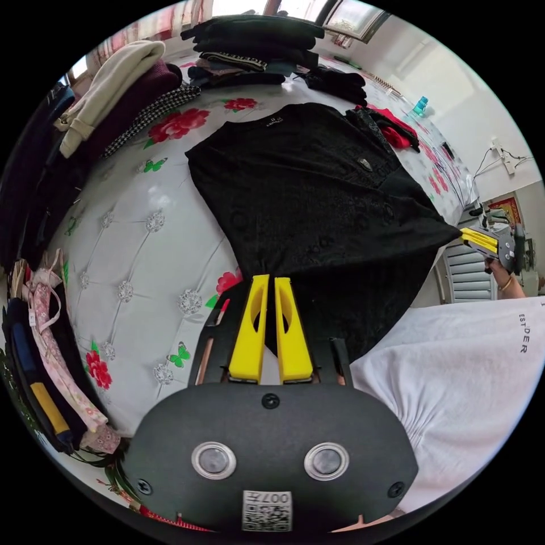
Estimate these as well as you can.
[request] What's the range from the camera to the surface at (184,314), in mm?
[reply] 188 mm
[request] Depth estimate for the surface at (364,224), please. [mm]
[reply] 231 mm
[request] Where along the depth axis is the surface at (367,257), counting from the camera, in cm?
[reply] 21.7 cm
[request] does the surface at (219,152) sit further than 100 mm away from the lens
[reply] Yes
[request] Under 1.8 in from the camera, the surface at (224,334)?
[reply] No
